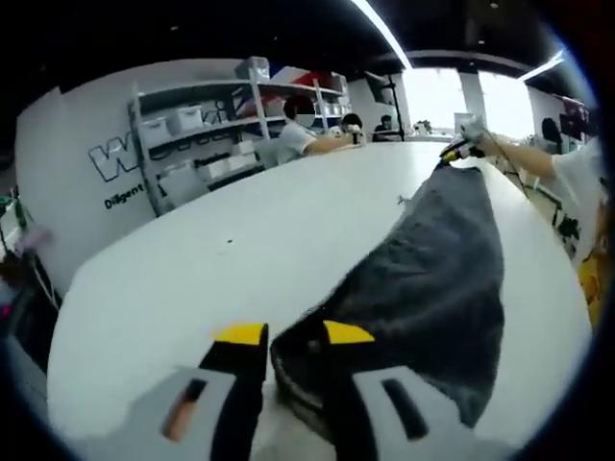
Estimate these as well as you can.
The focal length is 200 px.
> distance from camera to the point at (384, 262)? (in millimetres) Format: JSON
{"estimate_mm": 184}
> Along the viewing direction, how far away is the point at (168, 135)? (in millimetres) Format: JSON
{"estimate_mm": 1480}
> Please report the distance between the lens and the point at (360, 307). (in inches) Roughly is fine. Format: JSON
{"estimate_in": 6}
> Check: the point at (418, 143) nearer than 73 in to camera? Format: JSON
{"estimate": true}
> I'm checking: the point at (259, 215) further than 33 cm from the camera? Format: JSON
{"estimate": true}
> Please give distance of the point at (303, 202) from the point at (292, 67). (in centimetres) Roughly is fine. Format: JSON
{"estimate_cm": 479}
